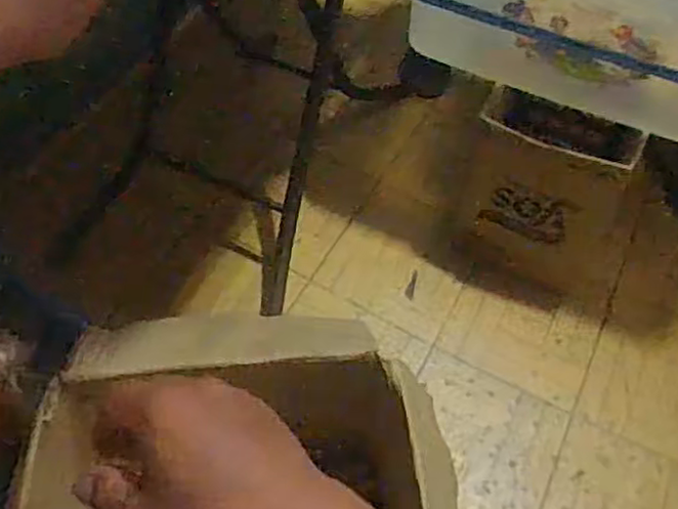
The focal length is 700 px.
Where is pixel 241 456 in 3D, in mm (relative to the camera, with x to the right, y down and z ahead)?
(-49, 99, 365)

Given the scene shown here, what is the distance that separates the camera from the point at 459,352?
998 mm

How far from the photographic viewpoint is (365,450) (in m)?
0.649

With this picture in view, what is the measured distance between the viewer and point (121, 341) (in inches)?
28.09

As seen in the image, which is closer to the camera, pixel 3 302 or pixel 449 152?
pixel 3 302

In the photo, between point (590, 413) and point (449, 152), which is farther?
point (449, 152)

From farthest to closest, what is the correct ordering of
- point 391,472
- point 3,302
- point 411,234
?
point 411,234 → point 3,302 → point 391,472

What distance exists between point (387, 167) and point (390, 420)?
555mm

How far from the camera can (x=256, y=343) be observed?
29.17 inches

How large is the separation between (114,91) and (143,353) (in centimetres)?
44.7

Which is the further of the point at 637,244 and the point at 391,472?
the point at 637,244

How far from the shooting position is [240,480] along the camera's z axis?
0.354m

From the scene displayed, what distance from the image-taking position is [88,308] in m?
0.991

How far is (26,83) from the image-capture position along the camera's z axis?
926 mm

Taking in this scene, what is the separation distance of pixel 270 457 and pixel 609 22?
0.632 m

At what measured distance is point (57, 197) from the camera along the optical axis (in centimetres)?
97.1

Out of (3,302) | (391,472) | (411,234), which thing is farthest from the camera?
(411,234)

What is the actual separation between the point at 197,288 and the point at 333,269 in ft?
0.657

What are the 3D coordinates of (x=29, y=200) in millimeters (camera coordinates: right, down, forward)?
(-420, -76, 953)

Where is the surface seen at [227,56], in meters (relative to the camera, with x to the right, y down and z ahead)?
(-0.166, -0.295, 1.011)

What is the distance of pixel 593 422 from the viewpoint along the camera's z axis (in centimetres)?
94.1

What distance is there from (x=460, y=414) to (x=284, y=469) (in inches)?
23.83

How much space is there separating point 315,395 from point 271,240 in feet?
1.336
